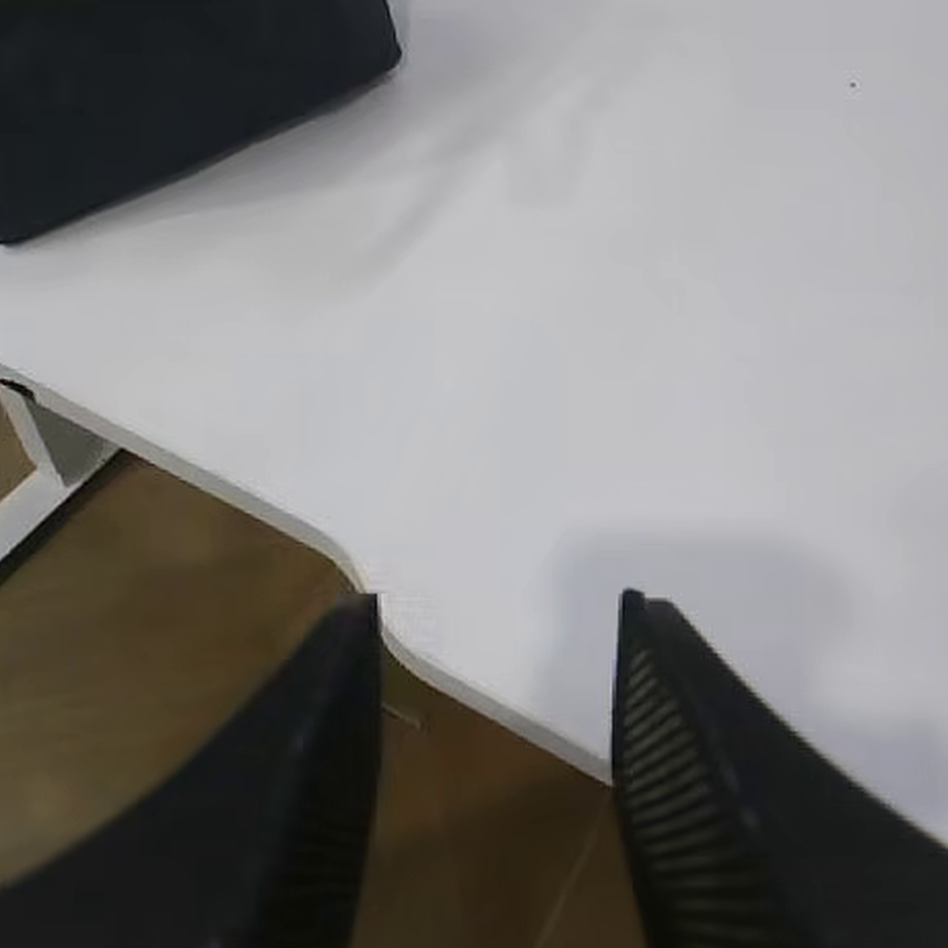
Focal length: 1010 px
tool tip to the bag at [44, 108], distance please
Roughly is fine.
16 inches
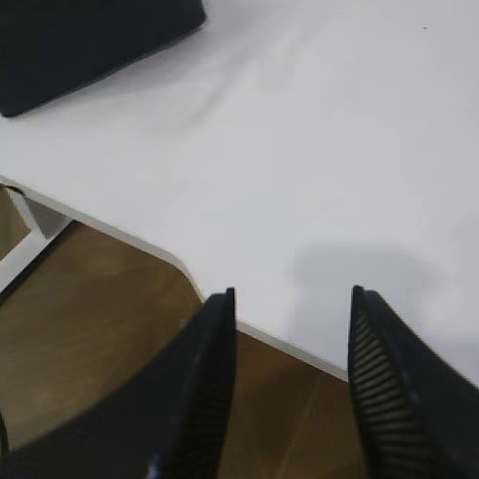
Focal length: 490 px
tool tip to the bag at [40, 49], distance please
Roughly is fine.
16 inches
